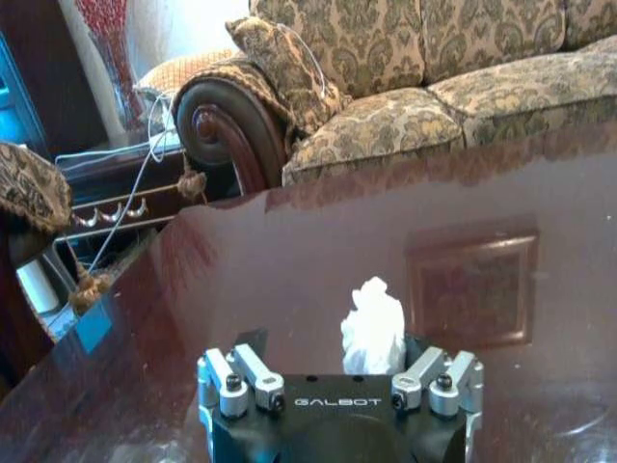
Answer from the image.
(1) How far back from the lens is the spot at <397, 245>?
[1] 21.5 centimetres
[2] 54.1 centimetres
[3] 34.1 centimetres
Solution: [3]
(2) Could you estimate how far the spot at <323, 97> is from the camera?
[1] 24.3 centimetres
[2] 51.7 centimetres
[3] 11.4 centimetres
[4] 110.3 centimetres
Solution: [4]
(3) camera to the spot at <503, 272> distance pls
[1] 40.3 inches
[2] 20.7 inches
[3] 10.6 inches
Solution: [3]
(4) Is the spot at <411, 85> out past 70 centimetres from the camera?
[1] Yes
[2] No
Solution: [1]
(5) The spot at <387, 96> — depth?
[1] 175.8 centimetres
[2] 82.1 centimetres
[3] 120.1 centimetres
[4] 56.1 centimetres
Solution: [3]
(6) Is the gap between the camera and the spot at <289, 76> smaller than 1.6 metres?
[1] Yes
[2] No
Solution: [1]
